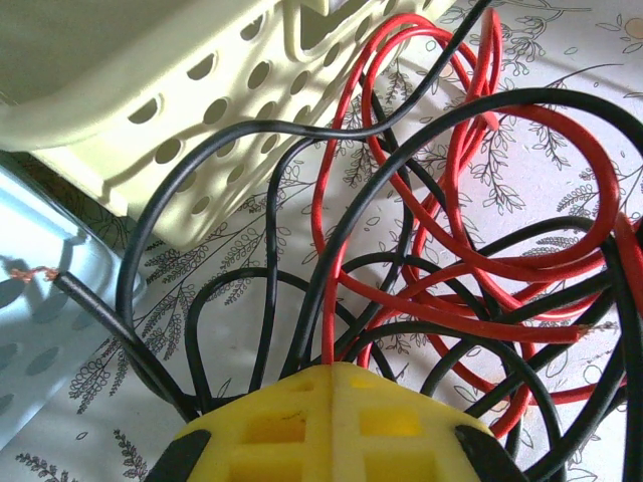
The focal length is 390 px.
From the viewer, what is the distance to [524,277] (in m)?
0.086

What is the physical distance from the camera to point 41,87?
15.7cm

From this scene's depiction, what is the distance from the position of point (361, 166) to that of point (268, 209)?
1.85 inches

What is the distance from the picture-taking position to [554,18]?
177 mm

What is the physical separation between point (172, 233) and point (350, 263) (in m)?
0.057

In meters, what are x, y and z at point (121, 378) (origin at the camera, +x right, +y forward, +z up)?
(-0.065, 0.123, -0.043)

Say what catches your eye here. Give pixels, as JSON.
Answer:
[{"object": "red-black cables", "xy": [457, 257]}, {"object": "yellow basket", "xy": [151, 96]}]

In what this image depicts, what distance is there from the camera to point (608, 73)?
0.166 meters

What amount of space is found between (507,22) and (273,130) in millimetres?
143

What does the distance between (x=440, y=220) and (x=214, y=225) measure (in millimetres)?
80

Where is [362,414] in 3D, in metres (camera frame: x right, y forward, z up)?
(0.007, 0.071, -0.031)

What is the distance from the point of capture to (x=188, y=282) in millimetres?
134

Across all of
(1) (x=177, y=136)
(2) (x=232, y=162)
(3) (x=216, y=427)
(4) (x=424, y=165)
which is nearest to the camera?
(3) (x=216, y=427)

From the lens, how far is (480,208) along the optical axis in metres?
0.144

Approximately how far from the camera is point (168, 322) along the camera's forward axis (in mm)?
129

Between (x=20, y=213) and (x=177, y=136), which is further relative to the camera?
(x=177, y=136)

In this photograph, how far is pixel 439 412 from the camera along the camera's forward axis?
0.068 meters
